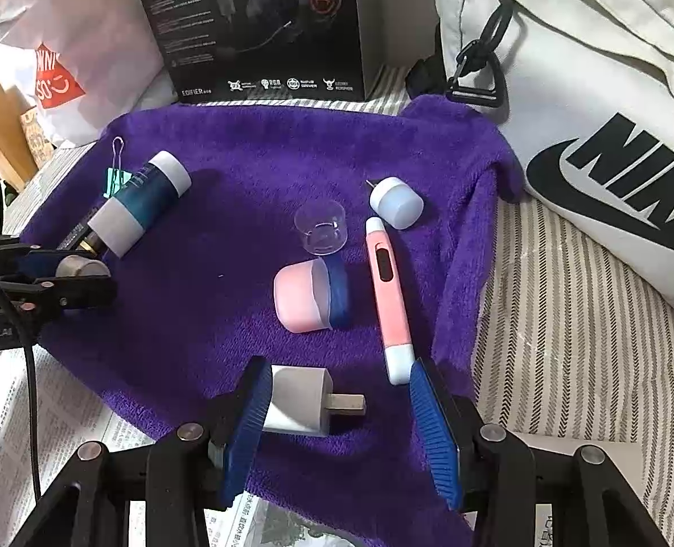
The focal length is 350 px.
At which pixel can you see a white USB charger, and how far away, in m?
[299, 398], 0.124 m

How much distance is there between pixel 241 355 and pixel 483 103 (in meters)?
0.184

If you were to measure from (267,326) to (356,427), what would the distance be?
2.65 inches

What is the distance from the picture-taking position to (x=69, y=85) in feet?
0.778

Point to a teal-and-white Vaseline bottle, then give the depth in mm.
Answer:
(144, 199), 202 mm

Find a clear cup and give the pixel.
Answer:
(319, 228)

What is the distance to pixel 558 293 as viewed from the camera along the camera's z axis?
16.5 centimetres

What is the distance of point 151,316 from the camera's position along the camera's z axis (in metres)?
0.184

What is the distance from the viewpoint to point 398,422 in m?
0.138

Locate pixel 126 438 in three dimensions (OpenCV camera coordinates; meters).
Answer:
(-0.115, 0.090, 0.150)

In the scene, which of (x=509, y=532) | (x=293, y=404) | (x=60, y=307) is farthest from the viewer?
(x=60, y=307)

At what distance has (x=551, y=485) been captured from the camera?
0.195 feet

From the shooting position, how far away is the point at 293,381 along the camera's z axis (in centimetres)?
12.8

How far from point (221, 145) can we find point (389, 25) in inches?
8.42

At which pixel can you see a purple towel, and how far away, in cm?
(231, 145), 25.1 cm

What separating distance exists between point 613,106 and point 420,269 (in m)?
0.132

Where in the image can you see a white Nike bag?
(618,116)

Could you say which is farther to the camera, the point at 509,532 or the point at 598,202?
the point at 598,202

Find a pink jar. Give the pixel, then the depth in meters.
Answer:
(308, 293), 0.158 meters

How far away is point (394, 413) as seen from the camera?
0.463 ft

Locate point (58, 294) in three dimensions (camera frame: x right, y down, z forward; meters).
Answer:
(-0.150, 0.011, 0.145)

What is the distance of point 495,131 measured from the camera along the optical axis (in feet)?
0.559

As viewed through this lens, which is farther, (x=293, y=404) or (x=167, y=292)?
(x=167, y=292)
